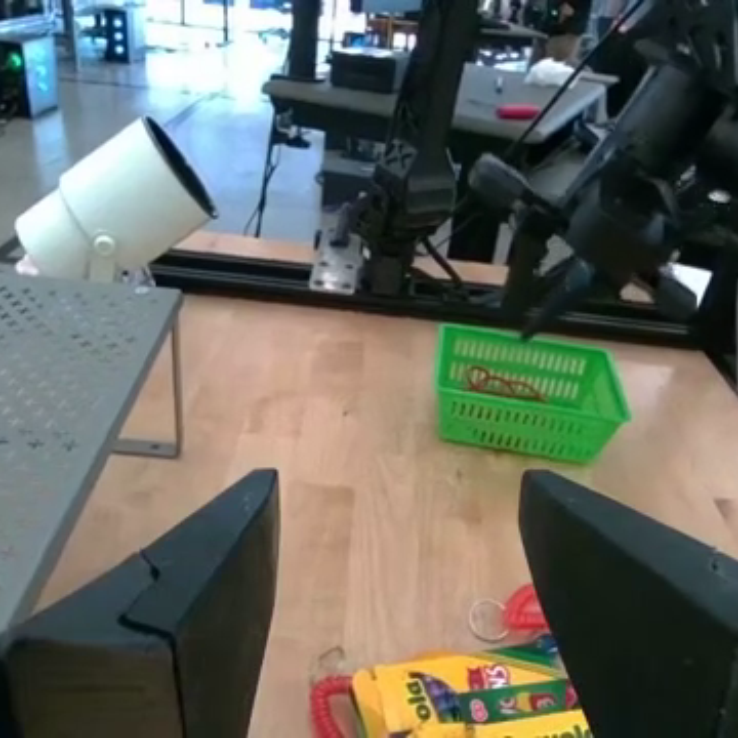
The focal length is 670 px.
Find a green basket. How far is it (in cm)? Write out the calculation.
Location: (562, 427)
Endpoints: (438, 379), (628, 412)
Size in pixels = √((628 - 438)² + (412 - 379)²) = 193 px
Physical size ≈ 16.1 cm
Depth = focal length × physical size / size in pixels = 670 × 16.1 / 193 = 55.9 cm
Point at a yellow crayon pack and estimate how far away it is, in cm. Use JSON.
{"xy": [497, 693], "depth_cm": 33.3}
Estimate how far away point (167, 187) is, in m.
0.552
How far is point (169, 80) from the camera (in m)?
5.082
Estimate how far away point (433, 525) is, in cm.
46.8
